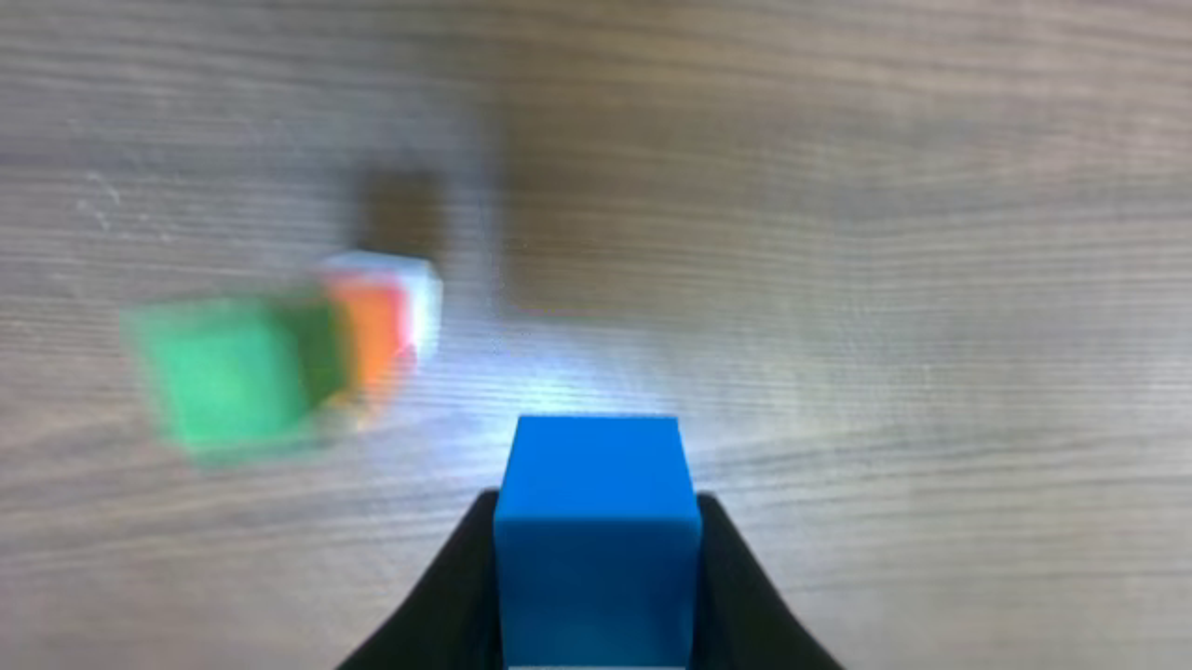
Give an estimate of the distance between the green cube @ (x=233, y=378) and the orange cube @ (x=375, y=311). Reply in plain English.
The distance from the green cube @ (x=233, y=378) to the orange cube @ (x=375, y=311) is 5.2 centimeters.

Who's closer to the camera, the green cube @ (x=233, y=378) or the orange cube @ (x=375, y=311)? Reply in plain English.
Out of the green cube @ (x=233, y=378) and the orange cube @ (x=375, y=311), closest to the camera is the green cube.

